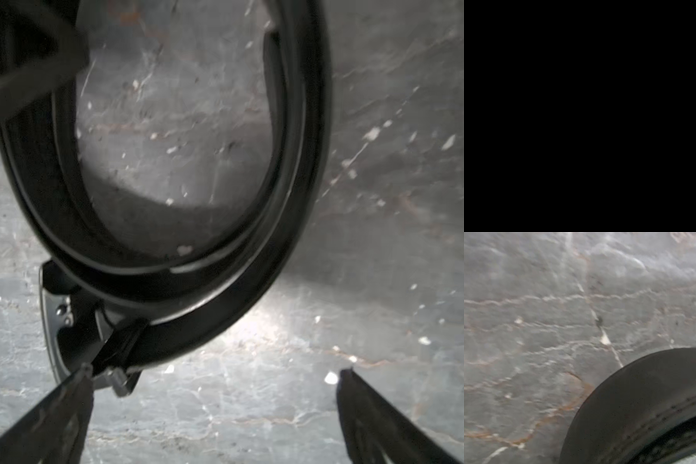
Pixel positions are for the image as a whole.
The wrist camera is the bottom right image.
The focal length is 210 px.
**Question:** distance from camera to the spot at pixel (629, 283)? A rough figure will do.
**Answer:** ~9 centimeters.

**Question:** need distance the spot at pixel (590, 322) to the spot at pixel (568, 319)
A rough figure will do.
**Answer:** ~1 centimeter.

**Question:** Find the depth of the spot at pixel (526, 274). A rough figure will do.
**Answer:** ~8 centimeters.

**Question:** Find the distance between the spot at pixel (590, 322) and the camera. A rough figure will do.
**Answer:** ~9 centimeters.

